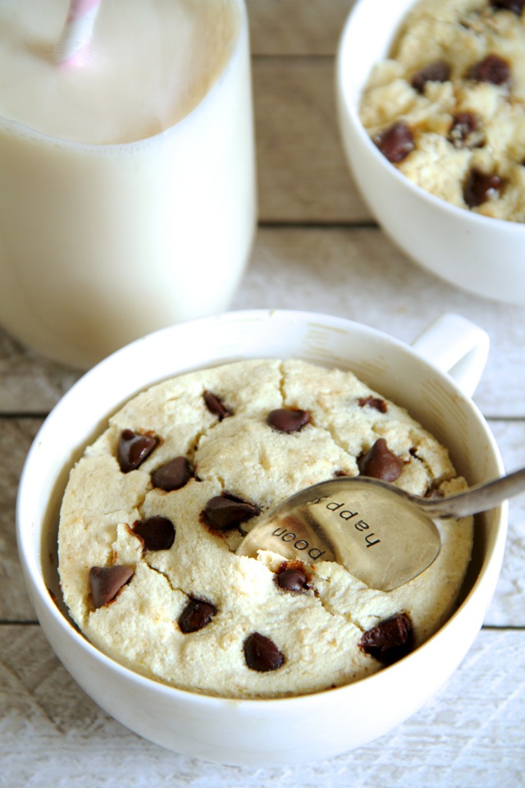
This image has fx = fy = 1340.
Q: Set the gripper width for the mug cake at <203, 514>: how wide is it? Answer in millimetres. Leave out the unit.
A: 92
Q: Planning a pinch grasp on the mug handle at <455, 349>: how wide is it? Answer in millimetres. Leave out the unit.
A: 17
Q: Quick question, how long is the chocolate chip at <229, 511>? Answer in millimetres. Leave out the unit.
A: 12
